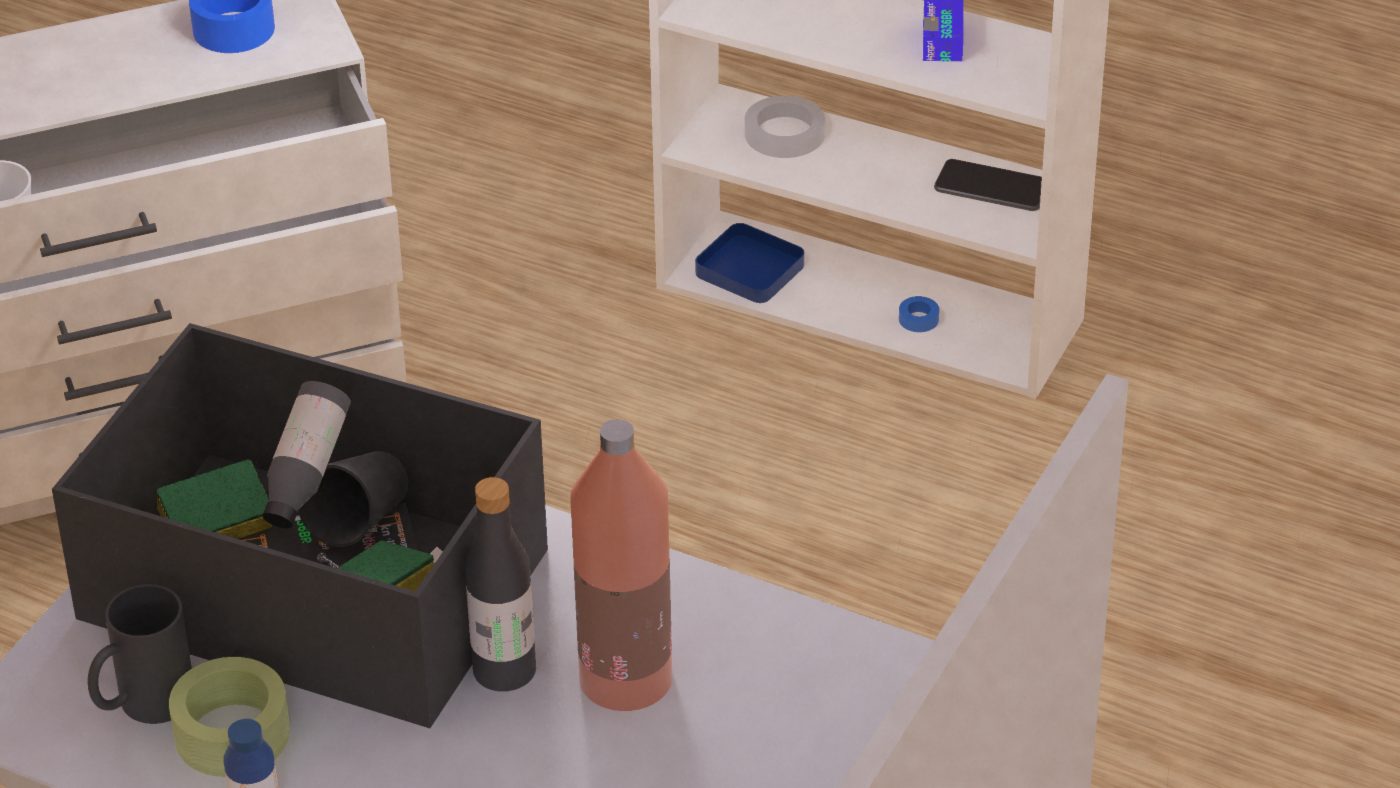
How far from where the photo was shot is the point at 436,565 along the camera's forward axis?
3.084m

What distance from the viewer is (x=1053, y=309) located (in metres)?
4.515

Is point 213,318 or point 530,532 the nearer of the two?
point 530,532

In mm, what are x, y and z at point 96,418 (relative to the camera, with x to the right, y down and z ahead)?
(-743, 30, 4200)

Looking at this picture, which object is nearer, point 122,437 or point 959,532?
point 122,437

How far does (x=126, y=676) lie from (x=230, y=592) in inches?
4.80

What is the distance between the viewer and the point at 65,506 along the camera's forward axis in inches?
125.03

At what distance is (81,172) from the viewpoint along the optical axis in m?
4.165

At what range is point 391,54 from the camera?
5178 millimetres

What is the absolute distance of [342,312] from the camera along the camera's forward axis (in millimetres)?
4237

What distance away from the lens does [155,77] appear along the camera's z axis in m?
4.115

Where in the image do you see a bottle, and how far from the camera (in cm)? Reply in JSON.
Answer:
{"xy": [249, 757], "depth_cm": 301.4}

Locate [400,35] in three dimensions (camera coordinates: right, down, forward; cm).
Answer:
(-45.8, -54.8, 521.5)

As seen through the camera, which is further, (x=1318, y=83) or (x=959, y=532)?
(x=1318, y=83)

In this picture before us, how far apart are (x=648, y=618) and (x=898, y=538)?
50.65 inches

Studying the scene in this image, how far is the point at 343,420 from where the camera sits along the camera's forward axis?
10.653 ft

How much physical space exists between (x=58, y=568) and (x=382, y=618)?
1.352 m

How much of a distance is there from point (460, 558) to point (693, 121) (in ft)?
5.315
